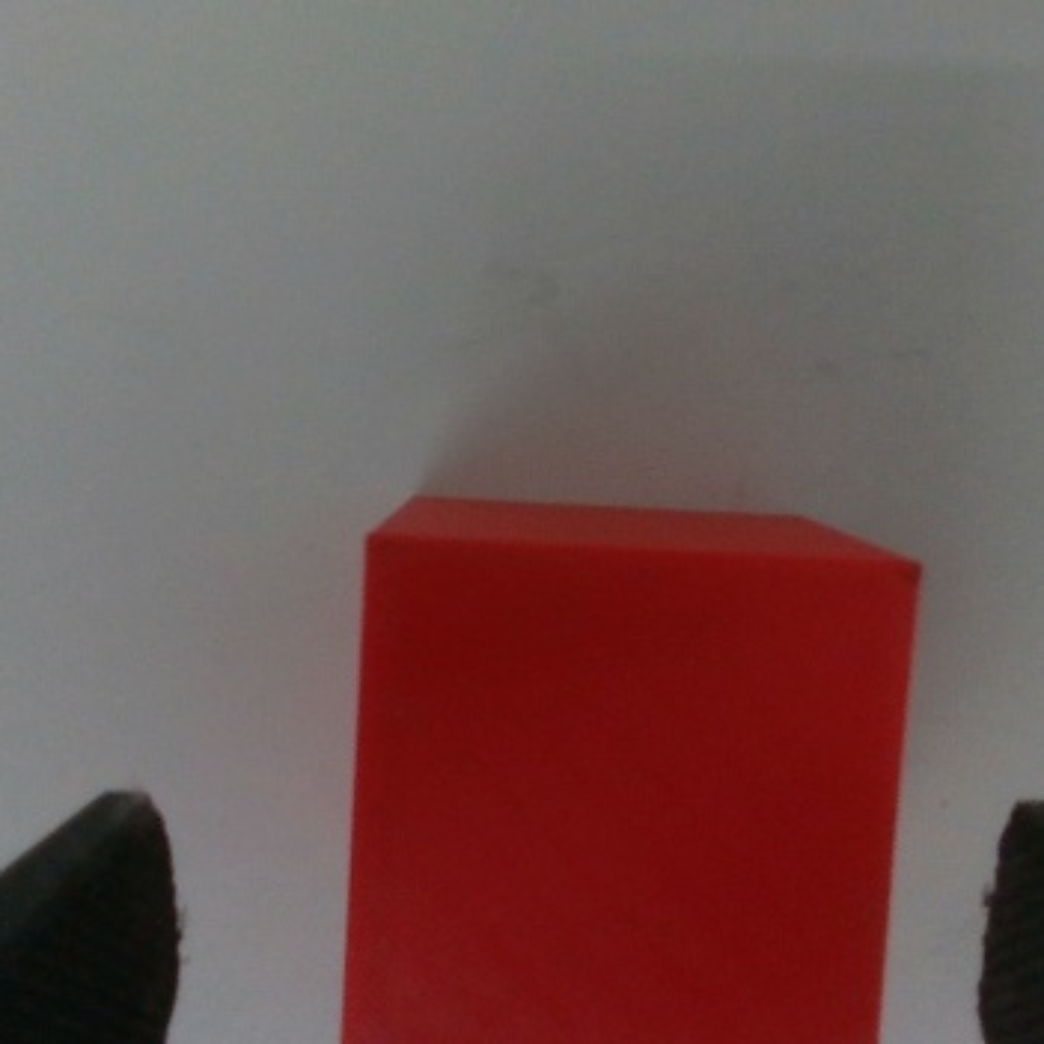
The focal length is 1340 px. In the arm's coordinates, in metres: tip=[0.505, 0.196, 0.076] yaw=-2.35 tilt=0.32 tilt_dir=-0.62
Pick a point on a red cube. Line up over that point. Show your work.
Red cube: pixel (638, 664)
Going straight down, the gripper lands at: (583, 861)
Gap right in the picture ≈ 0.005 m
Gap up in the picture ≈ 0.019 m
Picture right, in the arm's axes = (cos(yaw), sin(yaw)) = (cos(-2.35), sin(-2.35)) = (-0.703, -0.711)
Picture up, in the arm's axes = (-sin(yaw), cos(yaw)) = (0.711, -0.703)
Move = gap right * picture right + gap up * picture up = 0.005 * (-0.703, -0.711) + 0.019 * (0.711, -0.703) = (0.010, -0.017) m
Goal = tip + move = (0.505, 0.196) + (0.010, -0.017) = (0.515, 0.179) m
Length of the move = sqrt(0.010^2 + (-0.017)^2) = 0.01972 m
Lined up before the move (within 0.02 m)? 0.01972 < 0.02, so yes
